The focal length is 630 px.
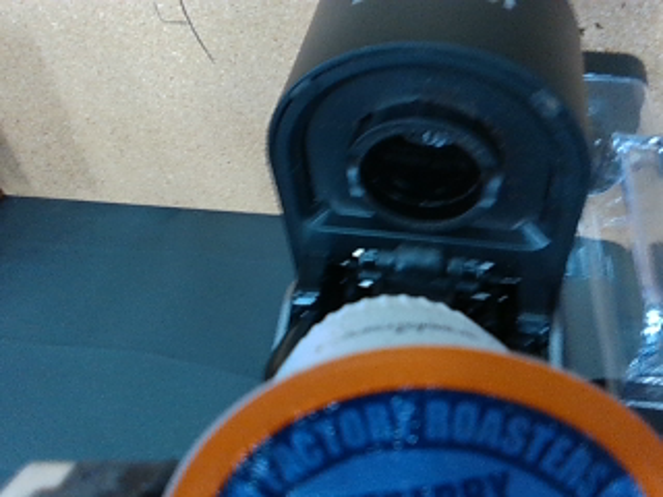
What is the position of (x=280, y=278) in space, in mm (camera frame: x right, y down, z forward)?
(-62, 32, 641)

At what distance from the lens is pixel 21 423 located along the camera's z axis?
55.7cm

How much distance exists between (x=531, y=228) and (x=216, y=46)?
1.244 feet

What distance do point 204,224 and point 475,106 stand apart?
1.718 ft

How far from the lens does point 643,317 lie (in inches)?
11.37

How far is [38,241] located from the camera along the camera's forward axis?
2.332 ft

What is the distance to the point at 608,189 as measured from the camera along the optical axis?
355 millimetres

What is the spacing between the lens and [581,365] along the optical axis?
31.5 cm

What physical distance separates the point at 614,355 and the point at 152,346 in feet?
1.400

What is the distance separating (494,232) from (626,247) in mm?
96

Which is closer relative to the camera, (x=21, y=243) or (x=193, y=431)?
(x=193, y=431)

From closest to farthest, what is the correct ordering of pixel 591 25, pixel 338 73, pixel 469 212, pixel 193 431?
pixel 338 73
pixel 469 212
pixel 591 25
pixel 193 431

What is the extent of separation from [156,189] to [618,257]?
1.712ft

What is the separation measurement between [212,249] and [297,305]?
0.415 m

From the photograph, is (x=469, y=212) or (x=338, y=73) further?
(x=469, y=212)

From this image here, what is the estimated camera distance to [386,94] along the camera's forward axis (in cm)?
22.2

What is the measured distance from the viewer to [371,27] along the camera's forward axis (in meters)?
0.207

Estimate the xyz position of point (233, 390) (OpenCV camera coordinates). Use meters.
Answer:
(-0.096, 0.126, 0.560)

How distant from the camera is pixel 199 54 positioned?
0.554m

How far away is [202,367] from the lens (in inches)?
22.76

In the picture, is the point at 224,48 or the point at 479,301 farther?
the point at 224,48

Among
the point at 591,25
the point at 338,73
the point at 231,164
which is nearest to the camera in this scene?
the point at 338,73

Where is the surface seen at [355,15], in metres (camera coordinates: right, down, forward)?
(0.004, -0.079, 0.217)
